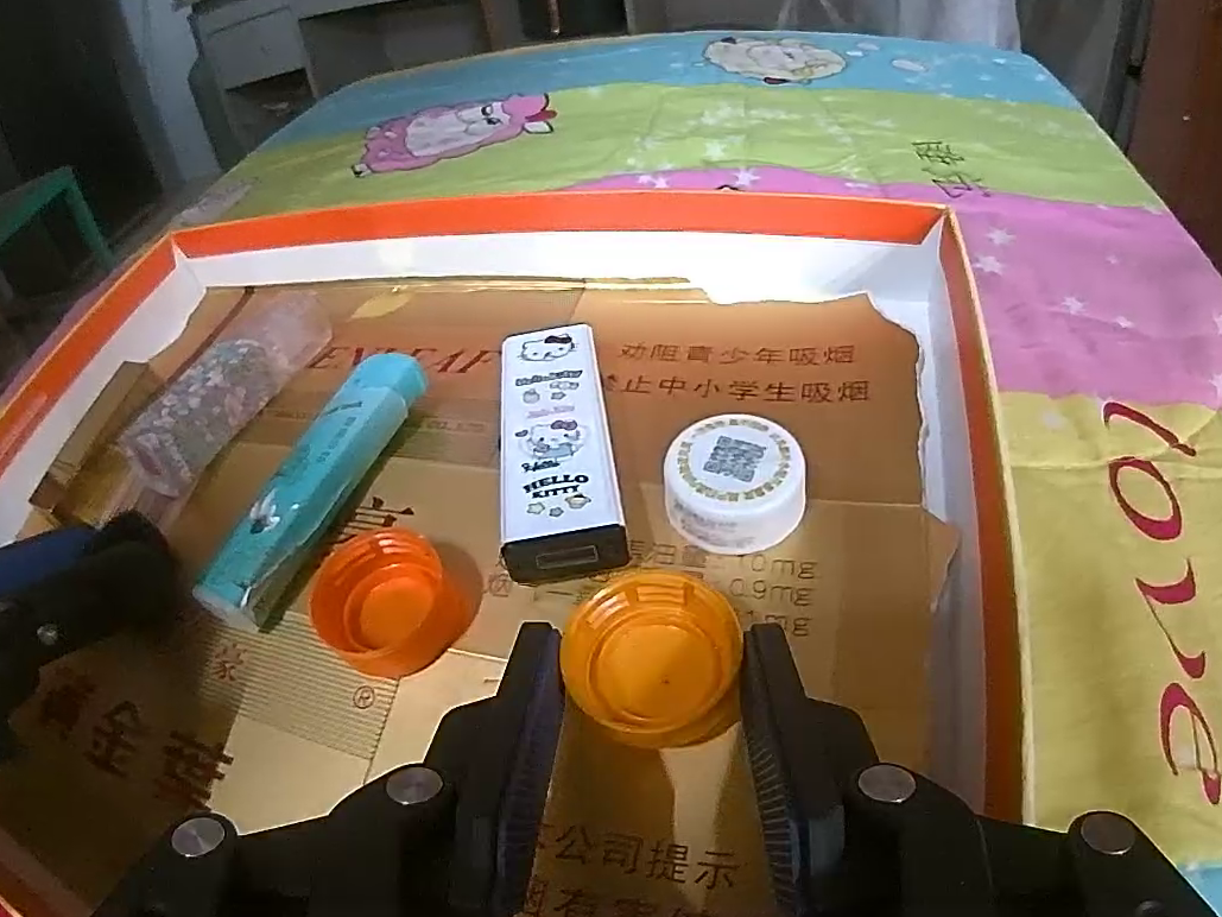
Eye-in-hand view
Question: Is the white QR-code cap at (732, 469) narrow enough to fit between gripper fingers that open to 50 millimeters? Answer yes or no.
Answer: yes

Question: To bring the orange lid at (653, 651) over to the white QR-code cap at (732, 469), does the robot need to move it down or up in the image?
Answer: up

